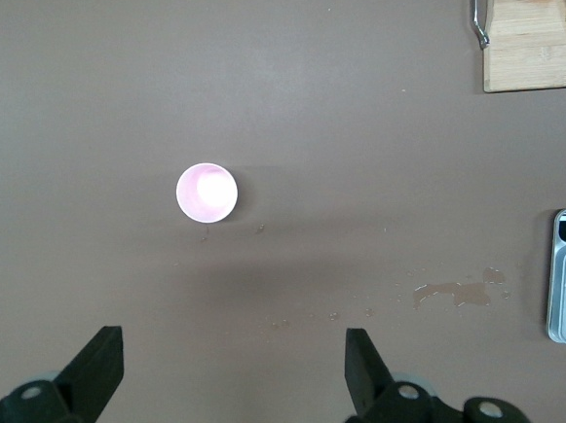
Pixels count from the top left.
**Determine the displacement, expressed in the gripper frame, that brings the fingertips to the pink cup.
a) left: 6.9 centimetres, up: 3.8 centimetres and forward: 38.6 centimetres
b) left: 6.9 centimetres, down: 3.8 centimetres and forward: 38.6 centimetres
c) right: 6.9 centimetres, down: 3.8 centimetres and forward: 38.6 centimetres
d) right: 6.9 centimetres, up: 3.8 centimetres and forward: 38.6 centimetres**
a

